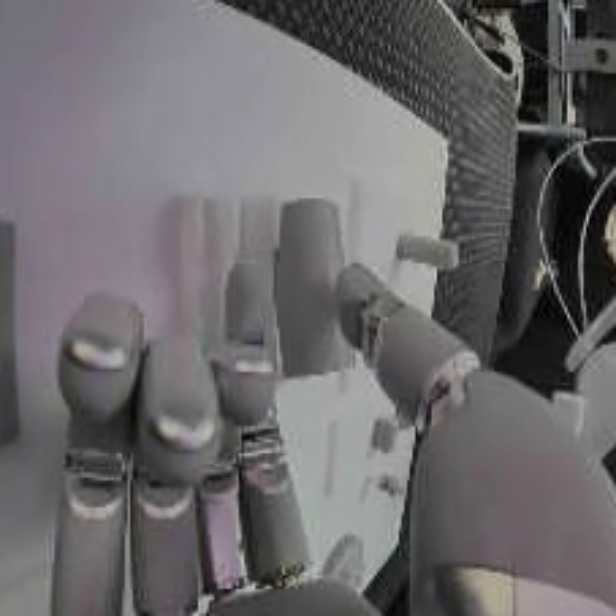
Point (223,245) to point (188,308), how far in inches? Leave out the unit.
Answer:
1
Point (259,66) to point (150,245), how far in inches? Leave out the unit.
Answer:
3
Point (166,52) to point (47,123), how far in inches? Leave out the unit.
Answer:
2
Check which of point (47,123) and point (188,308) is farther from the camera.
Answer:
point (188,308)
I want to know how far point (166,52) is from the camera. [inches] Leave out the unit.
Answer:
5
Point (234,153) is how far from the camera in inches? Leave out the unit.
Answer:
6
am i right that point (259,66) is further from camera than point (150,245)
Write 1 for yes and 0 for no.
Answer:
1
